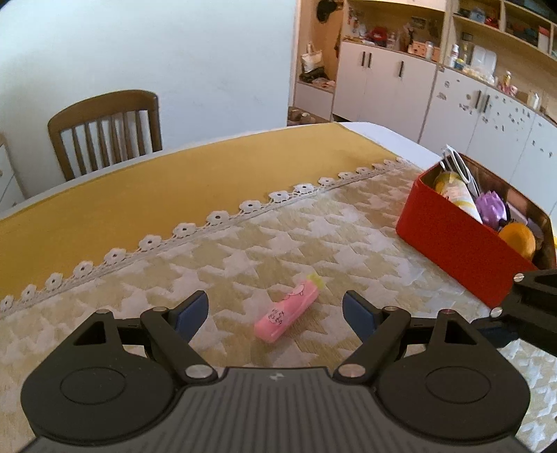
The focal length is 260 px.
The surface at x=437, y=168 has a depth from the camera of 25 cm.
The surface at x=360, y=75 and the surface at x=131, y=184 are 230 cm apart.
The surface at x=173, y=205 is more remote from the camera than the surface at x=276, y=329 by 10 cm.
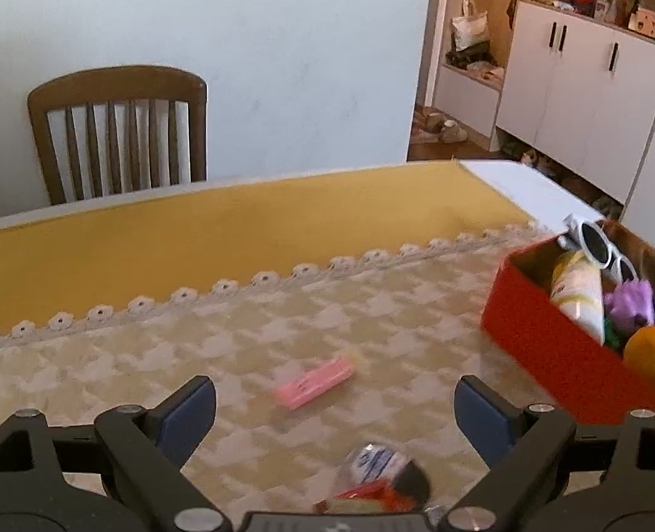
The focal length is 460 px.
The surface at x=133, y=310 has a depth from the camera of 34 cm.
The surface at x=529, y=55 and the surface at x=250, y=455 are 253 cm apart.
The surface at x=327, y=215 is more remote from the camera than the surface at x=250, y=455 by 22 cm.
